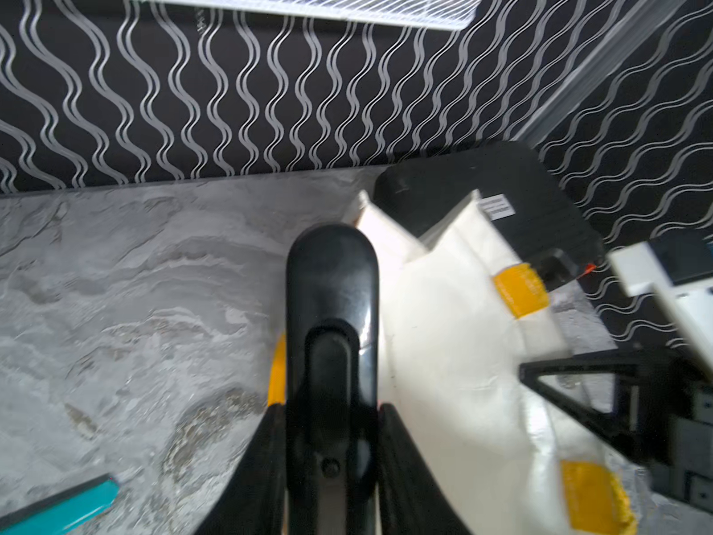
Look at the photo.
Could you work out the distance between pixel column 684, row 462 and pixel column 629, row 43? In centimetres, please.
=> 61.7
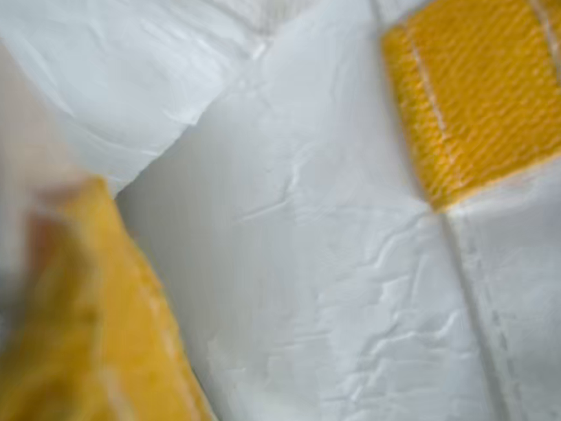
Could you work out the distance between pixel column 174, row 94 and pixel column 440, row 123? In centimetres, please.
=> 6.3
